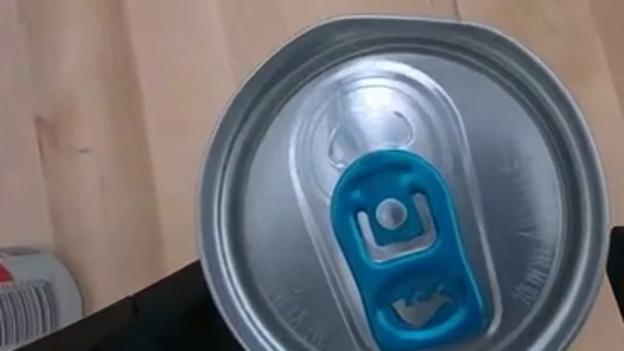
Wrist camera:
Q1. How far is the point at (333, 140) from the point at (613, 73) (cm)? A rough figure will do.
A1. 15

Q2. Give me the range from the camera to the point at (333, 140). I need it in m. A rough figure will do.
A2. 0.08

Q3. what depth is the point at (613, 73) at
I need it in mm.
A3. 181

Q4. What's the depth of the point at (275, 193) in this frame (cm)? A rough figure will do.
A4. 8

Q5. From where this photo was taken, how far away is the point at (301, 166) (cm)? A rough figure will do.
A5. 8

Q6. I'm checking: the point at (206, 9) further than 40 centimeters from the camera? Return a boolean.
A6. false

